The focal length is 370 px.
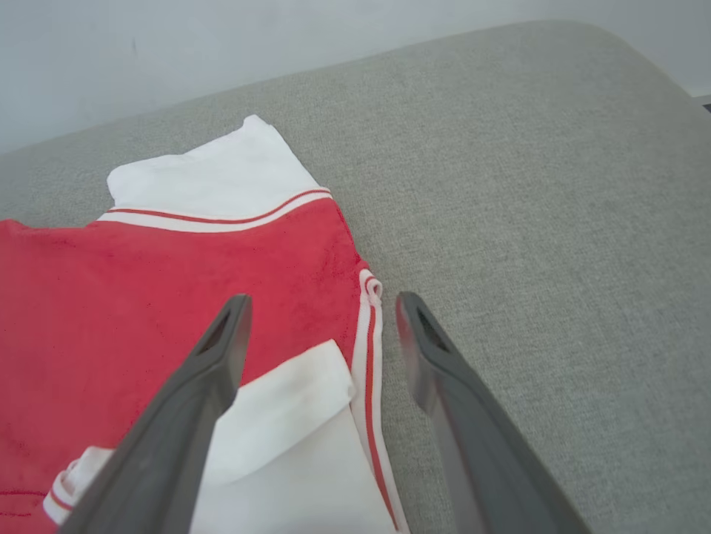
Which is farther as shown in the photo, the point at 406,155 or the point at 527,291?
the point at 406,155

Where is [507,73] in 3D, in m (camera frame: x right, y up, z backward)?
(0.122, 0.156, -0.307)

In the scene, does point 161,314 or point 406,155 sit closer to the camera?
point 161,314

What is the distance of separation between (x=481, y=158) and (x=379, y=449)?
192 mm

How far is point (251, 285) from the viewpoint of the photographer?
20.1 centimetres

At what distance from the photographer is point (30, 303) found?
0.691 ft

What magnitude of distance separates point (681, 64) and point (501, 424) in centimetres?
80.4

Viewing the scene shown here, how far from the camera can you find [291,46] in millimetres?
482

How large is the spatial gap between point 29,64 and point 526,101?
0.58 meters

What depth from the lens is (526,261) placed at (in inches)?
7.92

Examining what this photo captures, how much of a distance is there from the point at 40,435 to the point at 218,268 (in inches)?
4.93

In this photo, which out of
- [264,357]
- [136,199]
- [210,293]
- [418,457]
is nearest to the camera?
[418,457]

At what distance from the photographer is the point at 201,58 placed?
47.3 centimetres

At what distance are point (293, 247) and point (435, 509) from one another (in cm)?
14.9

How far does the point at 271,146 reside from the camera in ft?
0.89

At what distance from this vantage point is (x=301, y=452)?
5.99 inches

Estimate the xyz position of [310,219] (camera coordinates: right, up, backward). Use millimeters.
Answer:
(-27, 29, -217)

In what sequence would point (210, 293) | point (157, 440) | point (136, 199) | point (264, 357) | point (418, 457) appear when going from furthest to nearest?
point (136, 199) > point (210, 293) > point (264, 357) > point (418, 457) > point (157, 440)

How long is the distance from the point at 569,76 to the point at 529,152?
0.345 ft

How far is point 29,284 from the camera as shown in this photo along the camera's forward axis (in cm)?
21.9

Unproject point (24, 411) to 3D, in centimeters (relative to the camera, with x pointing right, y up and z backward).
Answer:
(-17.8, -7.7, -17.3)

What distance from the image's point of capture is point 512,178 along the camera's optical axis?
0.772 feet

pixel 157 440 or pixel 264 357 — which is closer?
pixel 157 440
